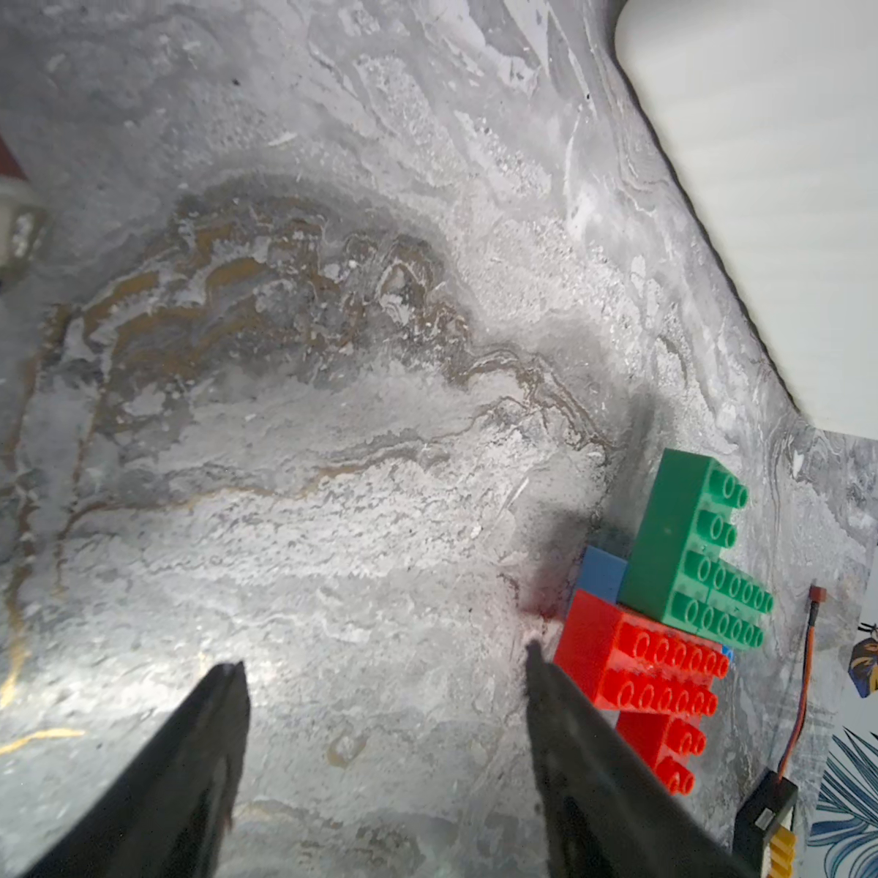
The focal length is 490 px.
- Could you work out how far sideways the hand has to go to line up with the green brick seen at (684, 587)? In inches, please. No need to be exact. Positive means left.
= -5
- What distance along the pointing axis separates the jaws from the green brick seen at (684, 587)? In inches, please. No need to be exact.
= 3
